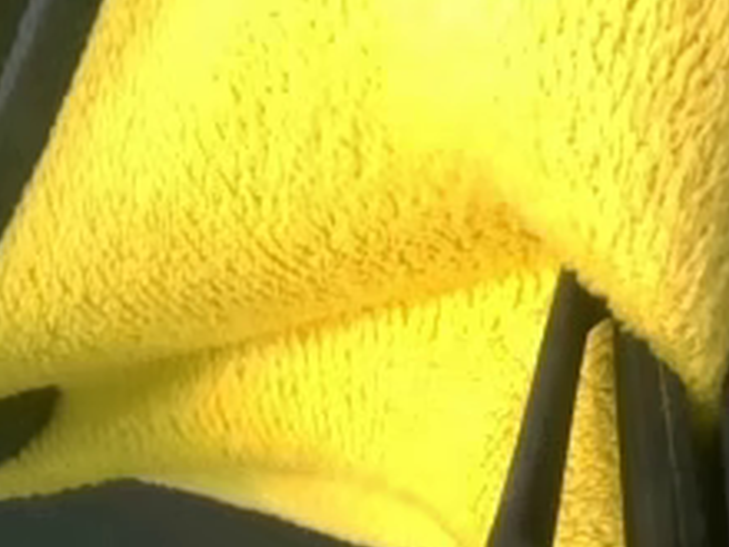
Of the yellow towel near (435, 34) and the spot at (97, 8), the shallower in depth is the yellow towel near (435, 34).
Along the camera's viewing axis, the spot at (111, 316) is 17.1 centimetres out.
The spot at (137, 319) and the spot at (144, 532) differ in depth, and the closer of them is the spot at (137, 319).
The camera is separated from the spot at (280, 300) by 15.9 centimetres.
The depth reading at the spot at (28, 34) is 16.9 centimetres.
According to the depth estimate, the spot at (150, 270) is 16.2 centimetres from the camera.
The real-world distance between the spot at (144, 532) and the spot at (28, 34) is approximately 24.8 centimetres.
